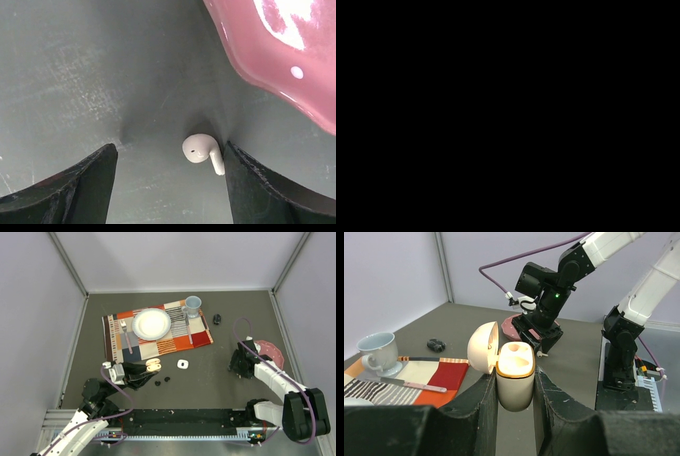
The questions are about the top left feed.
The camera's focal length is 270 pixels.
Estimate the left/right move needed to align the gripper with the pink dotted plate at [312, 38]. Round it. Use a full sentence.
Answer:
The lateral move that lines the hand up with the pink dotted plate at [312, 38] is 0.06 m to the right.
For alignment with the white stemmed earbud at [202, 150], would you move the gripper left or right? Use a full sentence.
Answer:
In the photo, the white stemmed earbud at [202, 150] is found to the right of the gripper.
